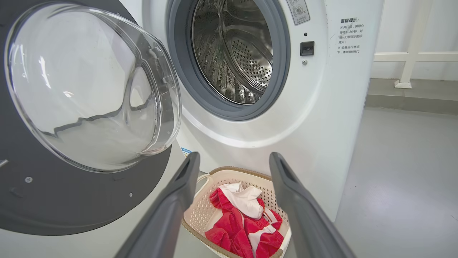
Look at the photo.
Q: What's the overall length of the printed notice seen at 350,32, in cm? Roughly is fine.
A: 5
